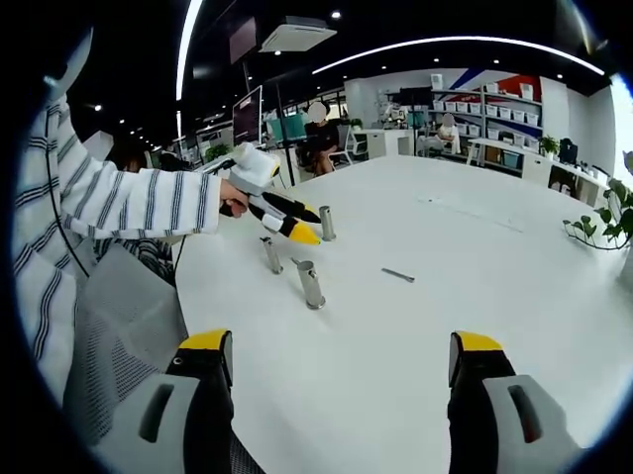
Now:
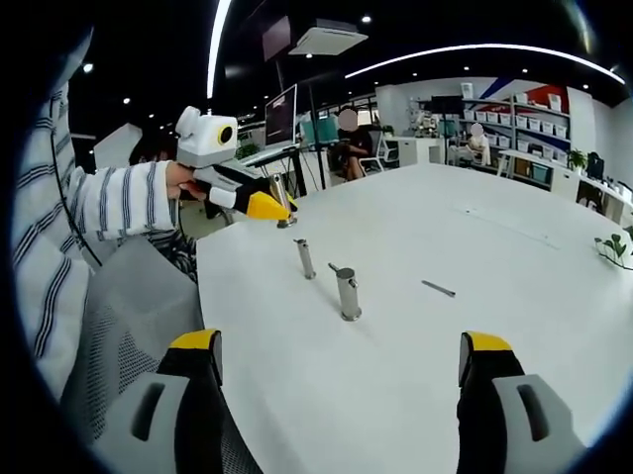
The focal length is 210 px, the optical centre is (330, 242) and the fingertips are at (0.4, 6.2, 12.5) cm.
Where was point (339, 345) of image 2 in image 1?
[304, 335]
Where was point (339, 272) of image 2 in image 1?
[299, 265]
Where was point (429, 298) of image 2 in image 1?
[389, 286]
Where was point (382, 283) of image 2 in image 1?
[345, 273]
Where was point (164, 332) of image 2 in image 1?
[150, 336]
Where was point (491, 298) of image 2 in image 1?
[453, 283]
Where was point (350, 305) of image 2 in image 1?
[313, 294]
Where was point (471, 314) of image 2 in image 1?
[431, 299]
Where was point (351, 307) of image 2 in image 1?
[314, 296]
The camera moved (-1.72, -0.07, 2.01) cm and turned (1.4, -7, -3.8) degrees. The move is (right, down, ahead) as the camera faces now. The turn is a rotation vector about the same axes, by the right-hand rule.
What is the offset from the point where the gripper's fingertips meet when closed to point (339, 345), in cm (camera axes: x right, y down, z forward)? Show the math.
Match in image 1: (304, 335)
Lens distortion: too large to triangulate
Depth by eye ≈ 20.8 cm
Right of the camera ≈ 0.9 cm
Down from the camera ≈ 11.2 cm
Offset = (right, down, depth) - fingertips = (0.9, 11.2, 20.8) - (0.4, 6.2, 12.5) = (0.5, 5.0, 8.3) cm
Is that point where the fingertips would close? no
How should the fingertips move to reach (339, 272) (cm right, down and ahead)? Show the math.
Match in image 1: (299, 265)
Lens distortion: small
Corrected for the turn = (299, 265) rotated by (-1.4, 7, 3.8) degrees = (323, 269)
Disparity in x = 323 - 339 = -16 px
Pixels from centre = 323 - 330 = -7 px
Depth = (focal length · move right - pixels from centre · move ahead) / disparity = (210 · (-1.72) - (-7) · 2.01) / (-16) = (-361.2 - (-14.07)) / (-16) = -347.13 / (-16) = 21.7 cm
Right of the camera = (x - centre x) · depth / focal length = (339 - 330) · 21.7 / 210 = 0.9 cm
Down from the camera = (y - centre y) · depth / focal length = (272 - 242) · 21.7 / 210 = 3.1 cm
Offset = (right, down, depth) - fingertips = (0.9, 3.1, 21.7) - (0.4, 6.2, 12.5) = (0.5, -3.1, 9.2) cm
Is that point where the fingertips would close? no
